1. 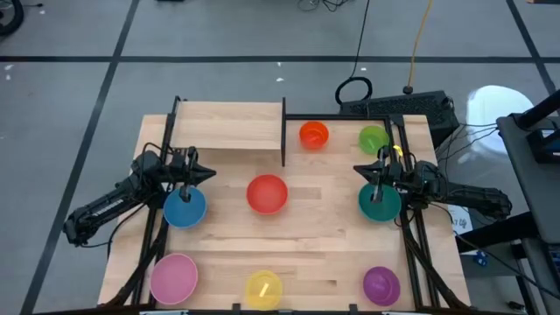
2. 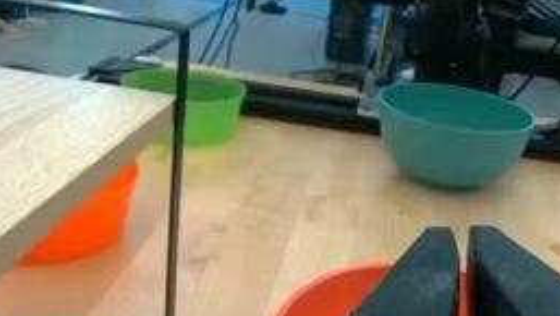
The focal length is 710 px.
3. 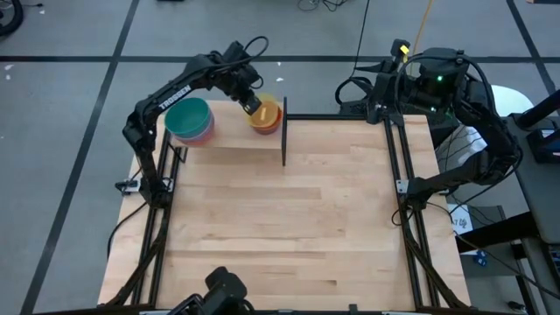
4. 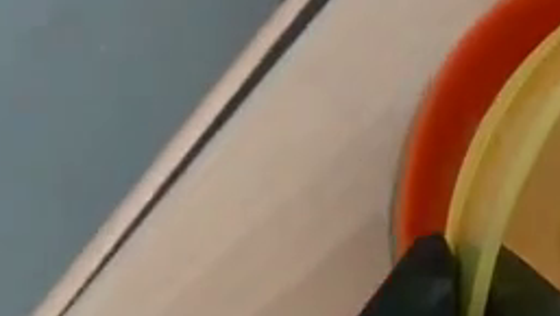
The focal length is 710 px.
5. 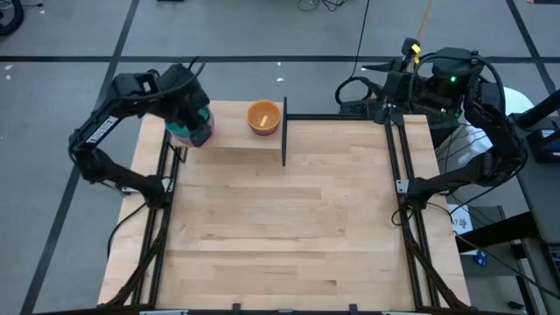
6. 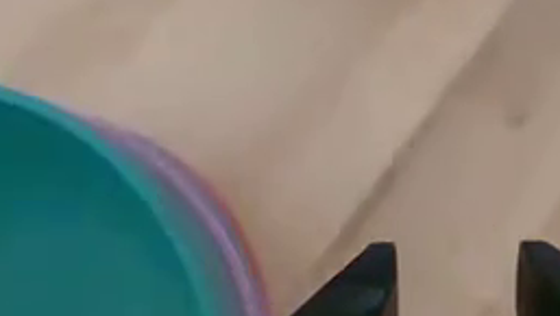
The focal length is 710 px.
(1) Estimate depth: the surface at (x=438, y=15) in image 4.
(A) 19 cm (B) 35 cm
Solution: (A) 19 cm
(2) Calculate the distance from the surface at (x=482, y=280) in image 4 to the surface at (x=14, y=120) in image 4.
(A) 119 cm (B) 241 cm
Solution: (A) 119 cm
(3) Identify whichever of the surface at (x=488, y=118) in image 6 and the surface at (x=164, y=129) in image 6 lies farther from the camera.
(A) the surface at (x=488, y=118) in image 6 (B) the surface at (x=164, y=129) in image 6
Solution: (A) the surface at (x=488, y=118) in image 6
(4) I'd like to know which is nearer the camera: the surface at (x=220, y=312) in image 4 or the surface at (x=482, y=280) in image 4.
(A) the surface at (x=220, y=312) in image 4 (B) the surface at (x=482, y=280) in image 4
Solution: (B) the surface at (x=482, y=280) in image 4
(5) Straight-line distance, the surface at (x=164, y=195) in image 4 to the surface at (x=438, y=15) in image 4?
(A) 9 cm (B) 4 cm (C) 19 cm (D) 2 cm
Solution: (A) 9 cm
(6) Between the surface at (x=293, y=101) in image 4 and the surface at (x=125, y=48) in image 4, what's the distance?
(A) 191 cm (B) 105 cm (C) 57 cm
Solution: (B) 105 cm
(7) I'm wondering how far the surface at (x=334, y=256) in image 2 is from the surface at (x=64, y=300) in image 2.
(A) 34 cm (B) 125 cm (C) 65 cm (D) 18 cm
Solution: (D) 18 cm
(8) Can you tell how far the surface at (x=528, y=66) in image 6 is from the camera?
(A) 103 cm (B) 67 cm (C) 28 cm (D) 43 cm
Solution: (D) 43 cm
